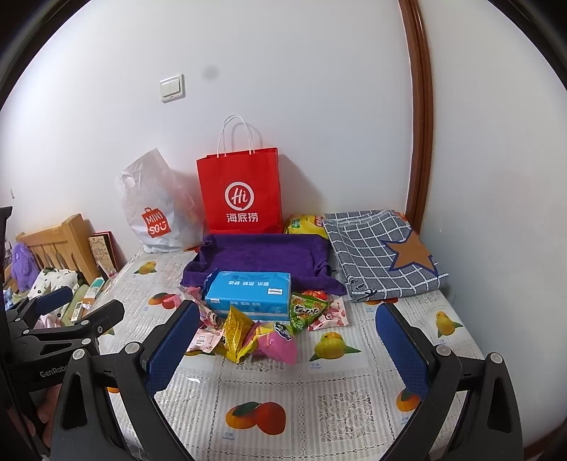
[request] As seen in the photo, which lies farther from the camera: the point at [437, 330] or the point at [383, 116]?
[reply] the point at [383, 116]
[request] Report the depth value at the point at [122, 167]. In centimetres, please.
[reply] 62.8 cm
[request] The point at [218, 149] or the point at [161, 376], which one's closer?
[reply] the point at [161, 376]
